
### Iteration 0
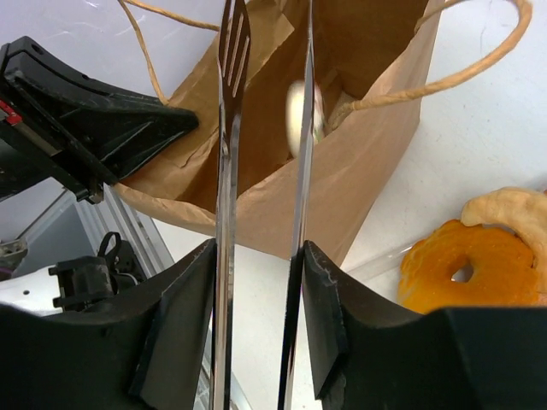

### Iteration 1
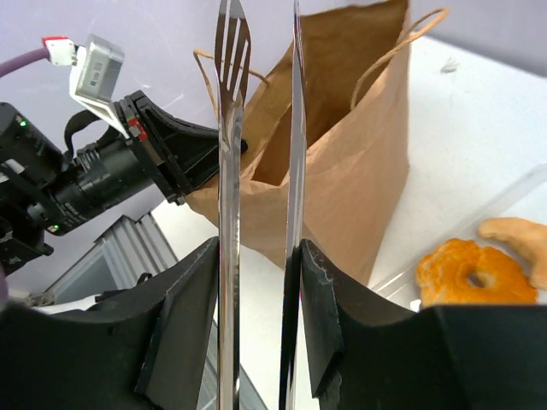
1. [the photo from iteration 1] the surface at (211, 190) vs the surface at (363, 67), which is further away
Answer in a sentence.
Of the surface at (211, 190) and the surface at (363, 67), the one with the larger depth is the surface at (363, 67).
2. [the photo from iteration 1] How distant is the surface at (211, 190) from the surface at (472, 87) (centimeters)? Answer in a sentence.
The 3D distance between the surface at (472, 87) and the surface at (211, 190) comes to 54.8 cm.
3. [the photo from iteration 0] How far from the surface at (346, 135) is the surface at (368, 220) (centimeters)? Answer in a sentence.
The distance separating the surface at (368, 220) and the surface at (346, 135) is roughly 28.5 cm.
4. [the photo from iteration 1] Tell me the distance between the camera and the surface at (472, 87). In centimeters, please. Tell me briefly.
The depth of the surface at (472, 87) is 60.2 cm.
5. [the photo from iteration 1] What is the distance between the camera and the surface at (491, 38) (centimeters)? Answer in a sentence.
From where the picture was taken, the surface at (491, 38) is about 59.0 cm away.
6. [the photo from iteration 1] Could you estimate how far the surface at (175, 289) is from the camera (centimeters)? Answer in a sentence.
Seen from the camera, the surface at (175, 289) lies at a depth of 8.8 cm.
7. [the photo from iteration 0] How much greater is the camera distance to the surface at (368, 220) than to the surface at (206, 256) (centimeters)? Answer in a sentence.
Behind the surface at (206, 256), at a greater camera distance, sits the surface at (368, 220), by 34.5 cm.
